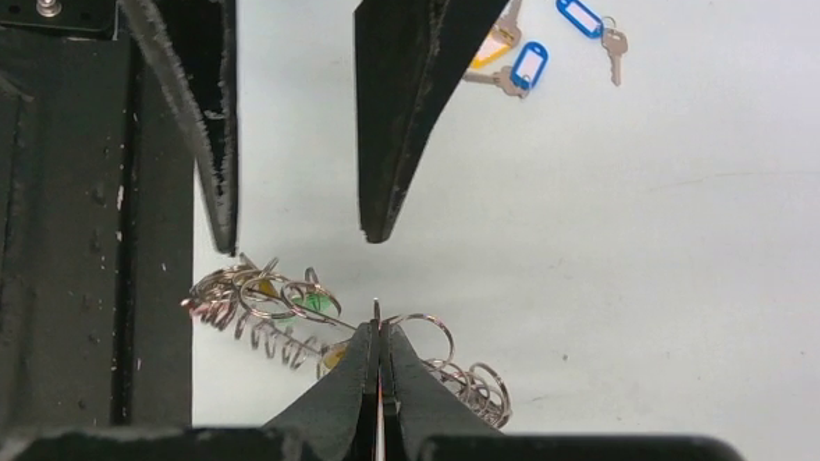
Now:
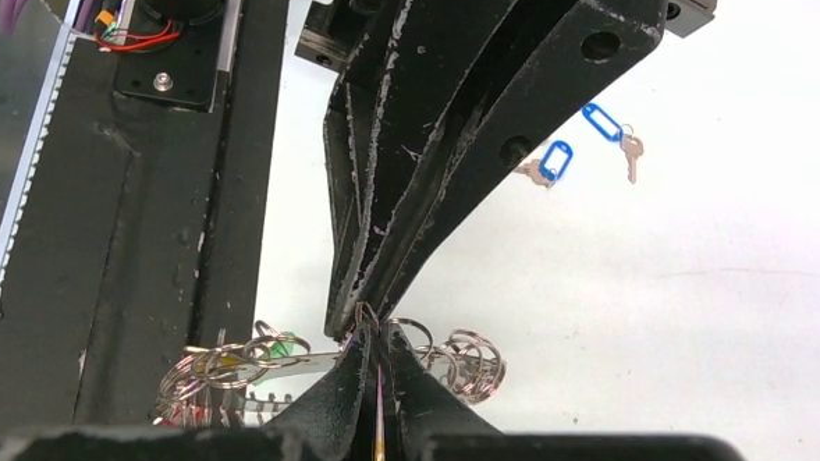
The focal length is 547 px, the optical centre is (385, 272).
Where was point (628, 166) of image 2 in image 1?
[611, 66]
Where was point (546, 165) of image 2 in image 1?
[518, 72]
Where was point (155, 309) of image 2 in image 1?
[73, 283]
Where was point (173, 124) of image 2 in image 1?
[69, 58]
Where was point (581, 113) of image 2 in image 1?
[554, 4]
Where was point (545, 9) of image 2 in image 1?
moved
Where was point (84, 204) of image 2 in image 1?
out of view
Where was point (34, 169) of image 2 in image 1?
out of view
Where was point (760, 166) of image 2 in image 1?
[757, 54]
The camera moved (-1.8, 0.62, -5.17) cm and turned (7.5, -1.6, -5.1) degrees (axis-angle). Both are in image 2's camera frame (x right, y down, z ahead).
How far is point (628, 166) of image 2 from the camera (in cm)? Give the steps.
Match in image 1: (611, 66)
Lens distortion: small
Corrected for the turn = (611, 66) rotated by (-7.5, 1.6, 5.1) degrees = (634, 163)
Shift in x = 634 - 628 = 6 px, too small to triangulate
Estimated depth ≈ 52.2 cm
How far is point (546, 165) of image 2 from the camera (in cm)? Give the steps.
Match in image 1: (518, 72)
Lens distortion: small
Corrected for the turn = (518, 72) rotated by (-7.5, 1.6, 5.1) degrees = (543, 161)
Shift in y = 161 - 165 = -4 px, too small to triangulate
Estimated depth ≈ 49.1 cm
